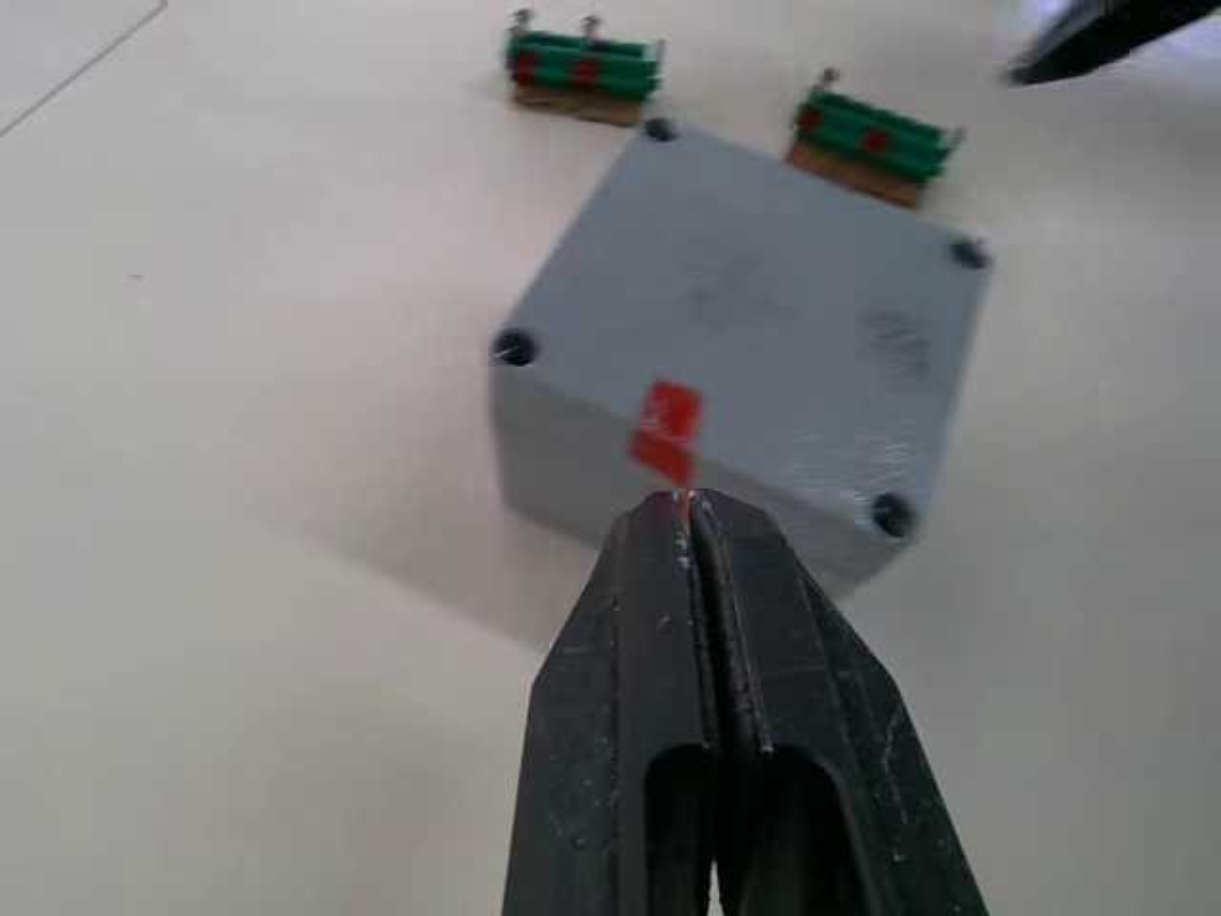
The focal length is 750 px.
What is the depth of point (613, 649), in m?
0.067
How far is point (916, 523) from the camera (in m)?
0.116
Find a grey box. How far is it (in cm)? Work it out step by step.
Location: (718, 271)
Opposite edges: (529, 292), (941, 449)
Span in the image = sqrt((941 - 529)^2 + (449 - 292)^2) = 441 px
Physical span: about 7.4 cm
Distance from the camera = focal length * physical span / span in the image = 750 * 7.4 / 441 = 12.6 cm
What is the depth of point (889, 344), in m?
0.134
